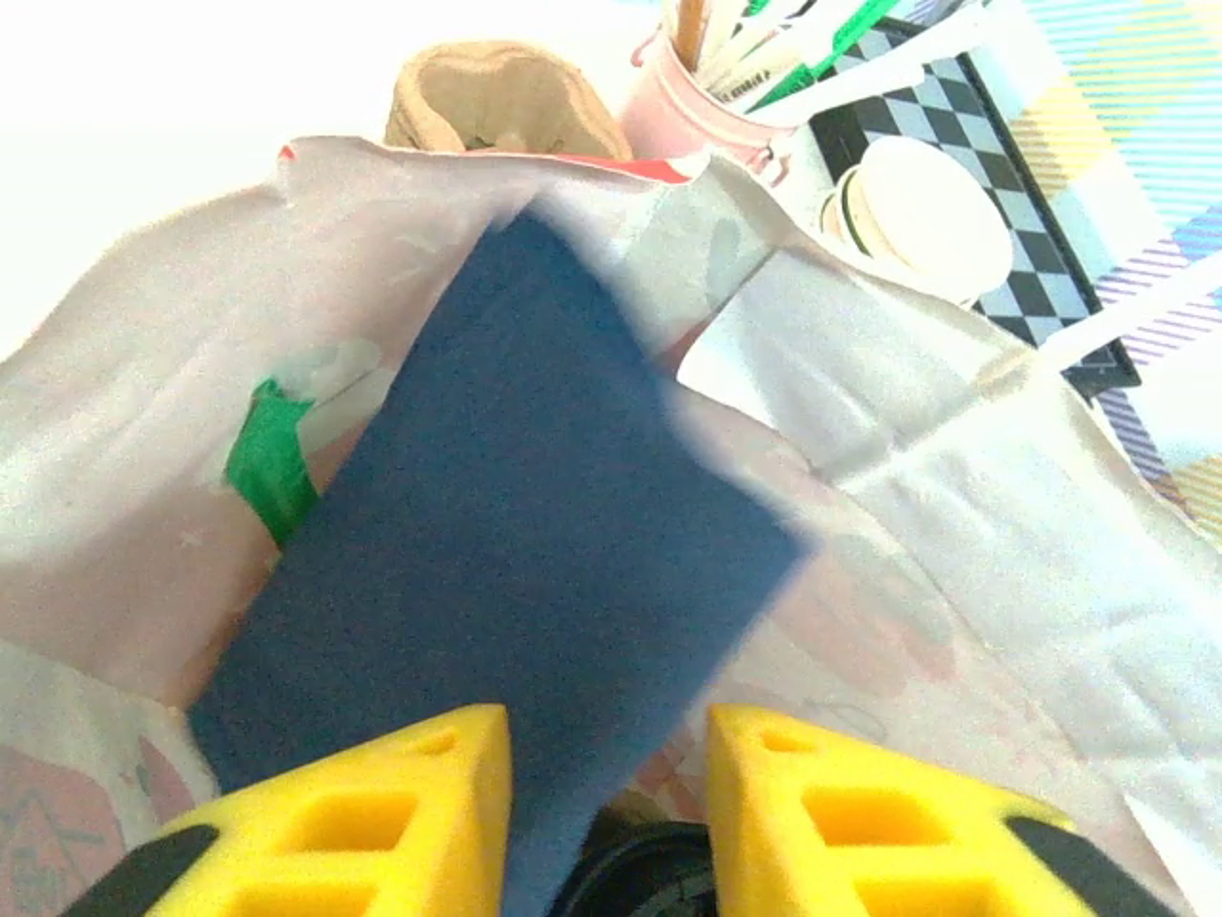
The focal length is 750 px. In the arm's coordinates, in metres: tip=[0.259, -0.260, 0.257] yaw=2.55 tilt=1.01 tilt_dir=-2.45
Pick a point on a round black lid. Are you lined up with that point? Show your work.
Round black lid: at (650, 885)
Spot straight below the gripper: (356, 822)
Offset right in the picture ≈ 0.067 m
Offset up in the picture ≈ -0.019 m
Picture right, in the arm's axes = (cos(yaw), sin(yaw)) = (cos(2.55), sin(2.55)) = (-0.830, 0.558)
Picture up, in the arm's axes = (-sin(yaw), cos(yaw)) = (-0.558, -0.830)
Move = offset right × picture right + offset up × picture up = 0.067 × (-0.830, 0.558) + (-0.019) × (-0.558, -0.830) = (-0.045, 0.053) m
Target = tip + move = (0.259, -0.260) + (-0.045, 0.053) = (0.214, -0.207) m
Distance to move = √((-0.045)² + 0.053²) = 0.070 m
Lined up (within 0.02 m)? 0.070 ≥ 0.02, so no
